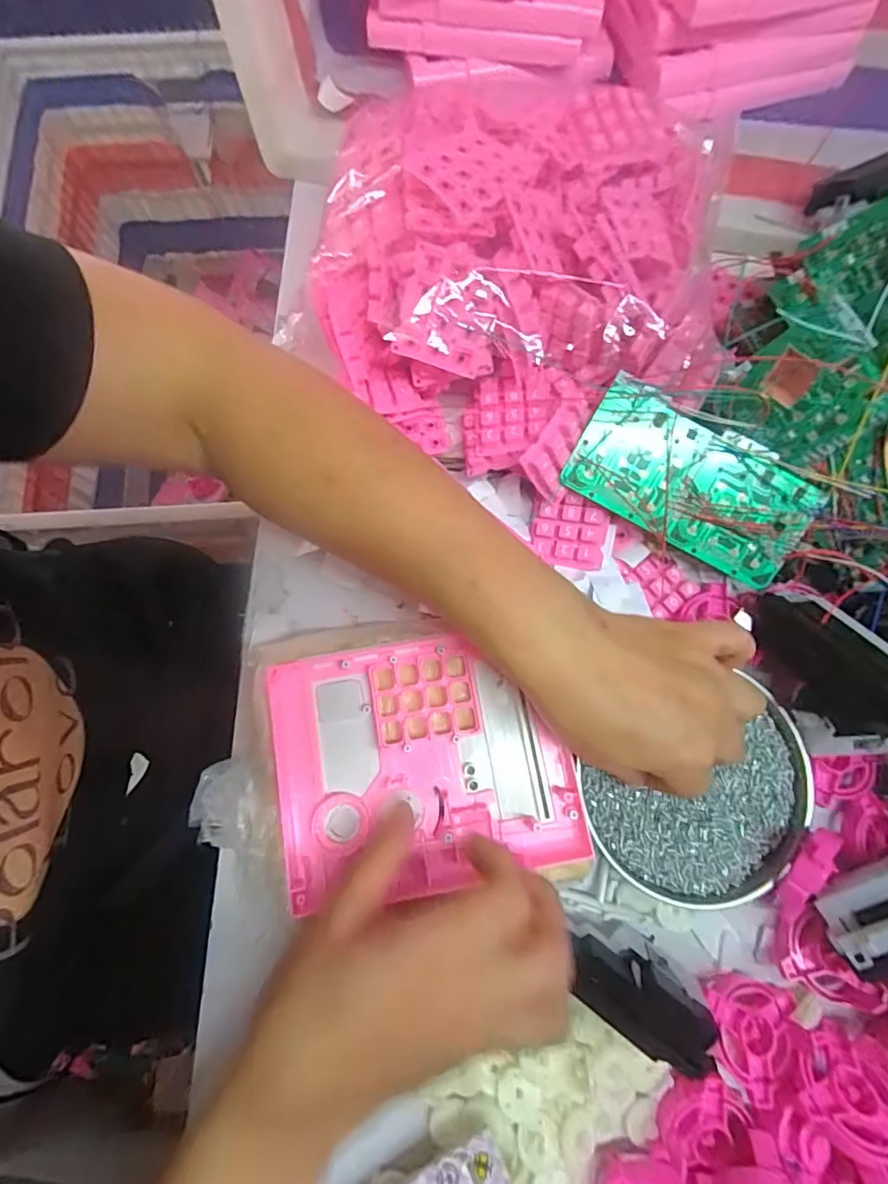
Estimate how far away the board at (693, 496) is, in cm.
30.9
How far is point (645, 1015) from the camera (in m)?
0.255
